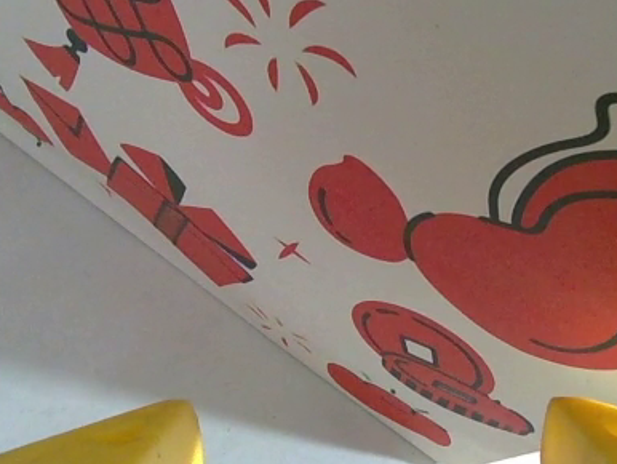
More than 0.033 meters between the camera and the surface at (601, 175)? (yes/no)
yes

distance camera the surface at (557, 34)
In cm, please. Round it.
6 centimeters

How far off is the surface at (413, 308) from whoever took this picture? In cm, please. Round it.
13 centimeters

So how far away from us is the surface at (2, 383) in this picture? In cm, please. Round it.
19 centimeters

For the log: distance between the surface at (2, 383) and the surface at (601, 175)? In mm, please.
177 millimeters

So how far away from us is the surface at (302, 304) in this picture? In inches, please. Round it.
6 inches

